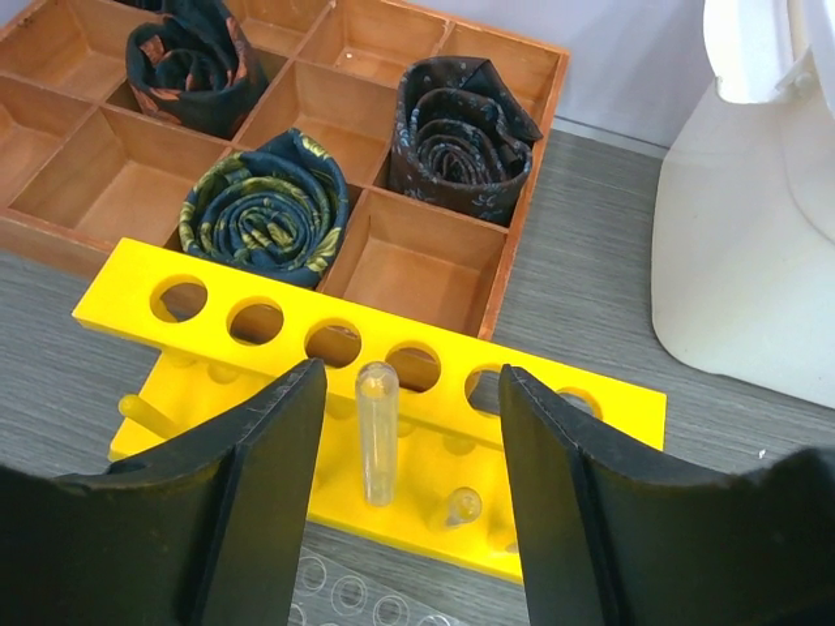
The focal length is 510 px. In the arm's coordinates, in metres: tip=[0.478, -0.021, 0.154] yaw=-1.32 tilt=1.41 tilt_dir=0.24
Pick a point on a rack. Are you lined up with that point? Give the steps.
Rack: pixel (613, 408)
Where the gripper would land, going straight down: (399, 418)
Error right in the image ≈ 0.081 m
Error up in the image ≈ 0.007 m
Image right, in the arm's axes = (cos(yaw), sin(yaw)) = (cos(-1.32), sin(-1.32)) = (0.248, -0.969)
Image up, in the arm's axes = (-sin(yaw), cos(yaw)) = (0.969, 0.248)
Move = error right · image right + error up · image up = 0.081 · (0.248, -0.969) + 0.007 · (0.969, 0.248) = (0.027, -0.077) m
Target = tip + move = (0.478, -0.021) + (0.027, -0.077) = (0.505, -0.098) m
Distance to move = √(0.027² + (-0.077)²) = 0.082 m
Lined up (within 0.02 m)? 0.082 ≥ 0.02, so no
